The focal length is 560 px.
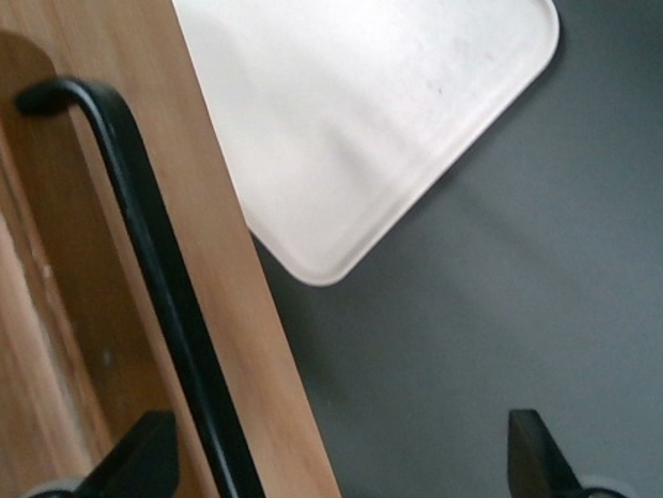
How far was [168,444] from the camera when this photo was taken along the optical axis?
0.469 ft

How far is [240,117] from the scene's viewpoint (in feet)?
1.456

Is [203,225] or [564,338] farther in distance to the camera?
[564,338]

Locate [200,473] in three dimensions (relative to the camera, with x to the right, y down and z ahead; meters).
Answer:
(-0.042, 0.072, 0.186)

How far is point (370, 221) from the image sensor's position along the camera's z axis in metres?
0.419

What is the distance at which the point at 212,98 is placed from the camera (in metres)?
0.450

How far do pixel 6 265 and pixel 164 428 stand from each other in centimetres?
7.0

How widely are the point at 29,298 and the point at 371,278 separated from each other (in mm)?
289

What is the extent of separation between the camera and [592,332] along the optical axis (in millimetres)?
374

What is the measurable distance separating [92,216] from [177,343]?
0.054 meters

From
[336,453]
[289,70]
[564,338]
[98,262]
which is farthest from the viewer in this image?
[336,453]

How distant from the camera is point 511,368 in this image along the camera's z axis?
1.319ft

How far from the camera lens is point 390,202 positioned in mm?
409

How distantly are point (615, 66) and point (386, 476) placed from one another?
352 mm

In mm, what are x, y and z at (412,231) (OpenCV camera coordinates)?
(60, -13, 410)

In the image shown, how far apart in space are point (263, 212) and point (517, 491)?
35.2 centimetres

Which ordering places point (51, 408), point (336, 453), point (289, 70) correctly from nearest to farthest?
point (51, 408) < point (289, 70) < point (336, 453)

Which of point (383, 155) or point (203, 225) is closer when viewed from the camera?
point (203, 225)

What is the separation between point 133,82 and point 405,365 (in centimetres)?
29.0

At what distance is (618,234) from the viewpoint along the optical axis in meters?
0.354

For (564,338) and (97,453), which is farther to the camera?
(564,338)

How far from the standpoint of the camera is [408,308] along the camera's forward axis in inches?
16.71

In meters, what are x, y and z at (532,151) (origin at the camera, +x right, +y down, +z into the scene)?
(0.134, -0.065, 0.365)
